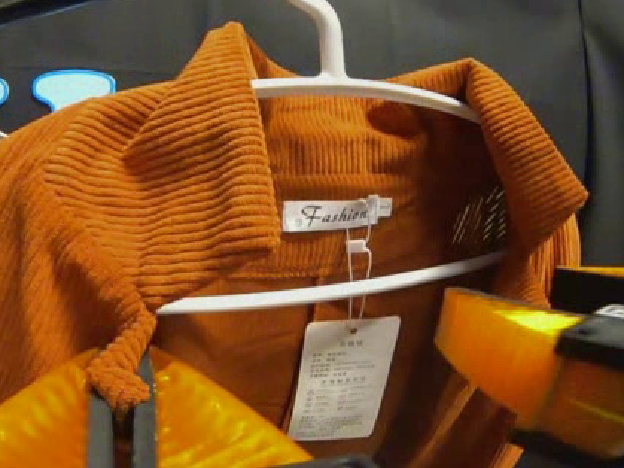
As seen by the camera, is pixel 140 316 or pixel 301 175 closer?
pixel 140 316

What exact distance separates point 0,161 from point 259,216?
0.09 m

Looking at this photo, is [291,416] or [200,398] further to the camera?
[291,416]

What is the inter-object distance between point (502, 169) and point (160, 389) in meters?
0.18

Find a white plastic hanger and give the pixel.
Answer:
[347, 85]

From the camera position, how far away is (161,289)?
0.433 ft

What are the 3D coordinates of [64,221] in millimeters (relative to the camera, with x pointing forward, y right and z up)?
(127, -72, 2)

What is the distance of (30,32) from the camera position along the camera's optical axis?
58.1 cm

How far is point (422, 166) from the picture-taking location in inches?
9.70

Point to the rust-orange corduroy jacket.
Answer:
(64, 243)

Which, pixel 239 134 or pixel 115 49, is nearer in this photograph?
pixel 239 134

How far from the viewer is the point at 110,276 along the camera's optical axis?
0.13 meters

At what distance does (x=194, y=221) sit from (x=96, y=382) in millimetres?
59

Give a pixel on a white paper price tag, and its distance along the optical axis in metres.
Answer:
(343,376), 0.253 metres

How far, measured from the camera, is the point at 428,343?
0.27m

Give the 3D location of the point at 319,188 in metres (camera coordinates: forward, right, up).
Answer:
(0.231, 0.004, 0.024)

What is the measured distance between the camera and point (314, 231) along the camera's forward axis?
23.6 cm

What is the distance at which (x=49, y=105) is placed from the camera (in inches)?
24.58

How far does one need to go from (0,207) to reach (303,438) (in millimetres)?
214

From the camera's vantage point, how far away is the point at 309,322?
0.25 meters
